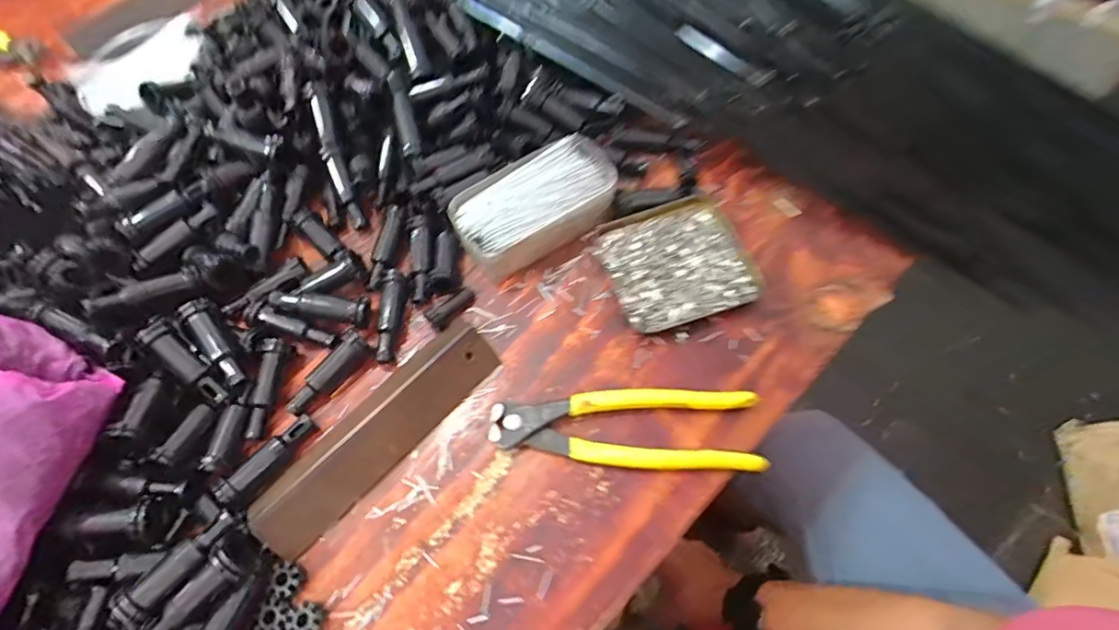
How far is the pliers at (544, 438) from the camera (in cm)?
35.5
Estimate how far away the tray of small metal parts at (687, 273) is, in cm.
41.0
